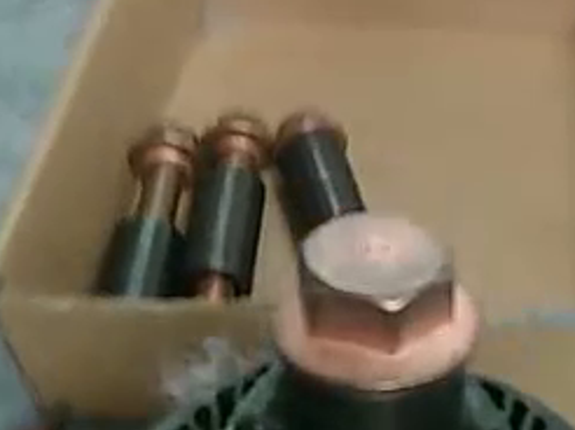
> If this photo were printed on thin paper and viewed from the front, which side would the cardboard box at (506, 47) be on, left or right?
Right
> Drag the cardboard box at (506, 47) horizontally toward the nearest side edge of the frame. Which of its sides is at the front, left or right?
Right
